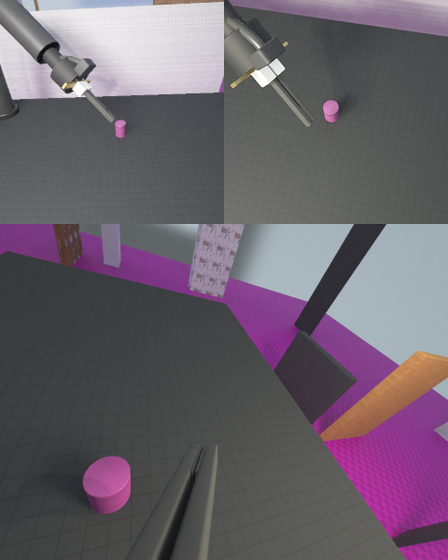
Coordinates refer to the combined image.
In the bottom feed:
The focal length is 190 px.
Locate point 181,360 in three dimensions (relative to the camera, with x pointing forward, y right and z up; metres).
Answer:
(0.336, -0.077, 0.057)

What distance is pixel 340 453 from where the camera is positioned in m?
1.312

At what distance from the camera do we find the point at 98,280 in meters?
0.458

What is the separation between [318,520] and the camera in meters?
0.209

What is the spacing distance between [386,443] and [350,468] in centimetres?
62.8

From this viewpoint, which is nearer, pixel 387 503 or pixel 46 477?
pixel 46 477

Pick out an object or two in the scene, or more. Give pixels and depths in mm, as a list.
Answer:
- cylinder [108,484]: 135 mm

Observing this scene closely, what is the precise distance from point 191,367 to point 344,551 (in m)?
0.308

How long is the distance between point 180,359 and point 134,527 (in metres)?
0.249

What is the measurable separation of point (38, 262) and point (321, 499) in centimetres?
71.4

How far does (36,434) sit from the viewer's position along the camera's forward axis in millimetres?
180

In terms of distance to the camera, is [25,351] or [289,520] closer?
[289,520]

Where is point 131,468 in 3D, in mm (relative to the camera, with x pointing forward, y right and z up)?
(185, -91, -75)

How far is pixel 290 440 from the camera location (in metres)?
0.282

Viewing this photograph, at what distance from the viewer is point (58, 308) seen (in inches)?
12.91

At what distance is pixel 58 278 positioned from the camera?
1.327ft

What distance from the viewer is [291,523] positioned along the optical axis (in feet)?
0.646

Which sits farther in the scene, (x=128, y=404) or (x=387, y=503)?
(x=387, y=503)
